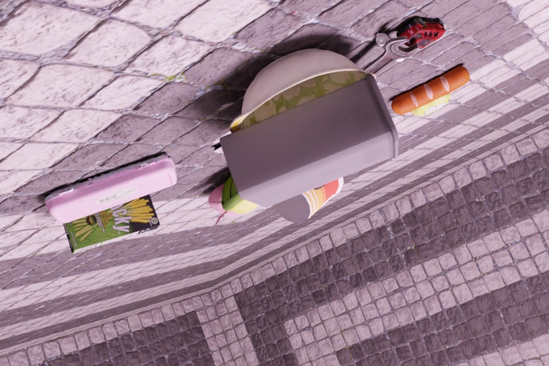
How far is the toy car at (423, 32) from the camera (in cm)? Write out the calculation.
Edges: (395, 30), (445, 30)
True size ~ 7.3 cm
Apparent size = 445 - 395 = 50 px
Focal length ~ 620 px
Depth = focal length * true size / apparent size = 620 * 7.3 / 50 = 90.5 cm
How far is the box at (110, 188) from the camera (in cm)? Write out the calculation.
Edges: (48, 211), (174, 167)
True size ~ 21.3 cm
Apparent size = sqrt((174 - 48)**2 + (211 - 167)**2) = 133 px
Depth = focal length * true size / apparent size = 620 * 21.3 / 133 = 99.3 cm
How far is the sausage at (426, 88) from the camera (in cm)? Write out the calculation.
Edges: (392, 109), (468, 71)
True size ~ 17.0 cm
Apparent size = sqrt((468 - 392)**2 + (109 - 71)**2) = 85 px
Depth = focal length * true size / apparent size = 620 * 17.0 / 85 = 124.0 cm
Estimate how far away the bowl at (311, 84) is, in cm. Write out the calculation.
Edges: (228, 130), (366, 74)
True size ~ 20.6 cm
Apparent size = sqrt((366 - 228)**2 + (130 - 74)**2) = 149 px
Depth = focal length * true size / apparent size = 620 * 20.6 / 149 = 85.7 cm
